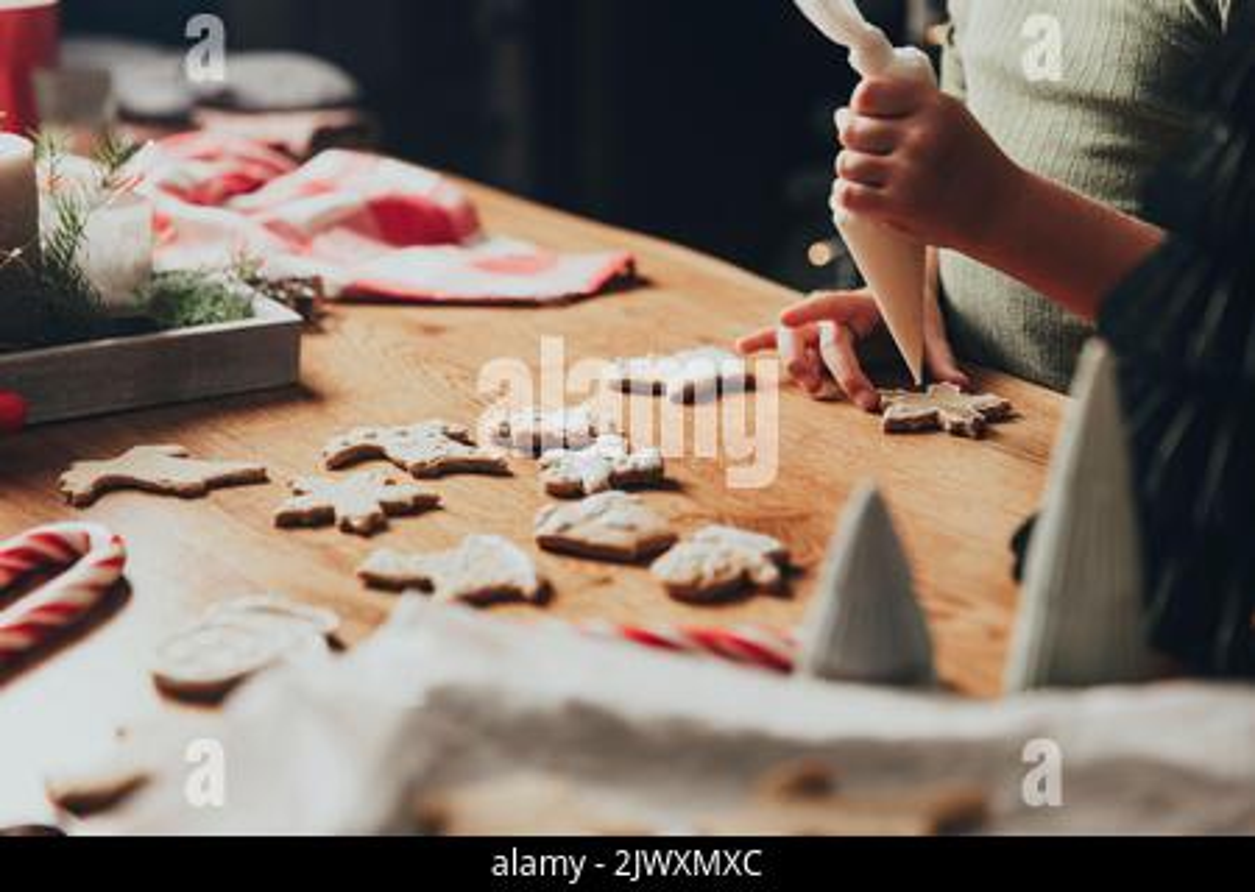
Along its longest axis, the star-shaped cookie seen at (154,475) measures 94 millimetres.
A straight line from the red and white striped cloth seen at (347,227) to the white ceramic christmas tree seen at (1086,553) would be 779 millimetres long.
